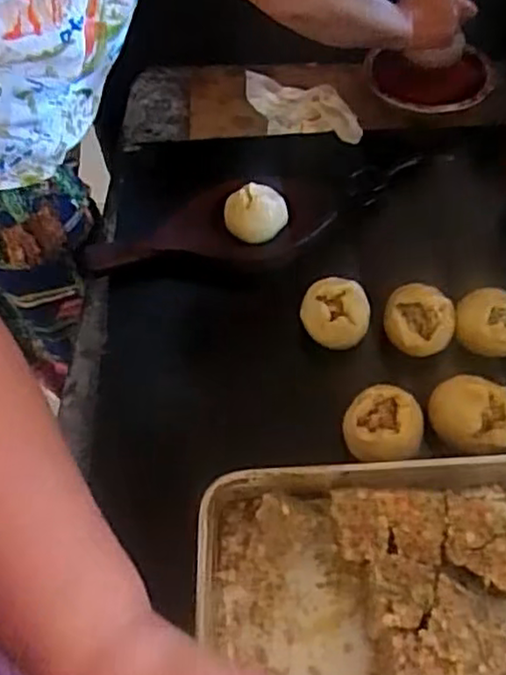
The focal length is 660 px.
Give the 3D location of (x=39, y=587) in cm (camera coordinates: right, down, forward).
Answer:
(-8.9, 10.3, 29.7)

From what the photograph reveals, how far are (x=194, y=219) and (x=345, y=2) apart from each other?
0.312 metres

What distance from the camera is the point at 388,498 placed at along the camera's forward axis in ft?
1.906

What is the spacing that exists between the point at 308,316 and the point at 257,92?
41.7 centimetres

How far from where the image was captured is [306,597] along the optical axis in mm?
595

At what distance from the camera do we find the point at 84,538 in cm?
31.5

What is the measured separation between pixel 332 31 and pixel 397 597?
0.579 metres

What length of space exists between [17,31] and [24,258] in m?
0.288

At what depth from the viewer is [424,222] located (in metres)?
0.916

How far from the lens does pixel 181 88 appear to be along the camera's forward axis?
1019 millimetres

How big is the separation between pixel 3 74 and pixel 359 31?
0.393 meters

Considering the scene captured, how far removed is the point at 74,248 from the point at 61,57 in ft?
0.855

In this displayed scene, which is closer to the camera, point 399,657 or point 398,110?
point 399,657

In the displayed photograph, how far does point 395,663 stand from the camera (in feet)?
1.721

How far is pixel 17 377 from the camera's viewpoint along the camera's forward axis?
351mm

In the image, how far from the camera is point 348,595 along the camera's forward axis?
1.952 feet

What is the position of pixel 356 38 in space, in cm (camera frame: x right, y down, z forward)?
(12.1, -35.4, 74.2)

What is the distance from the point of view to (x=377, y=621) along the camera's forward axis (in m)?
0.543

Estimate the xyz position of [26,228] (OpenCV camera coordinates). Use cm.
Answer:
(-27.1, -13.5, 80.1)
